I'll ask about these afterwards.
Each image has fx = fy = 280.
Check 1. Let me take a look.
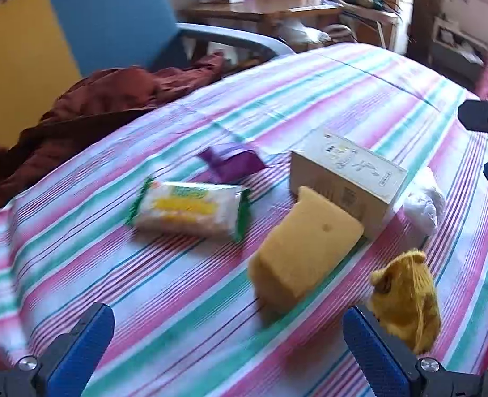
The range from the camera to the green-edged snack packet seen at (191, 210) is 23.6 centimeters.
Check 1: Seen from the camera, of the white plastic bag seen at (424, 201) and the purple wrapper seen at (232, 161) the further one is the purple wrapper.
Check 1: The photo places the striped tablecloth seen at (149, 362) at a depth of 16.4 centimeters.
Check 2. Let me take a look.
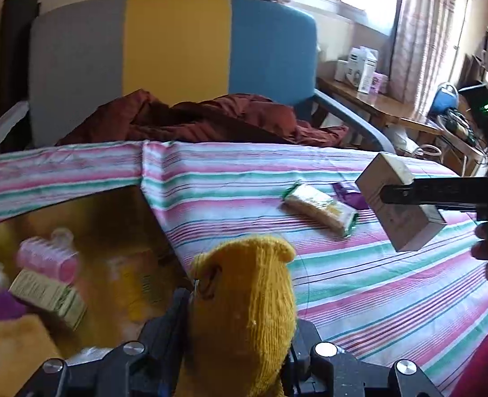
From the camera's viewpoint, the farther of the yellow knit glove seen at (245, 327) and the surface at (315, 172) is the surface at (315, 172).
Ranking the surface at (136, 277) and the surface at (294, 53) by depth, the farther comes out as the surface at (294, 53).
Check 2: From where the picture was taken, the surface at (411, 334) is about 23.4 centimeters away.
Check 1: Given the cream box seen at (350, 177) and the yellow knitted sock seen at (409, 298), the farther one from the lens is the cream box.
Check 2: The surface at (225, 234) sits 31.7 centimeters from the camera.
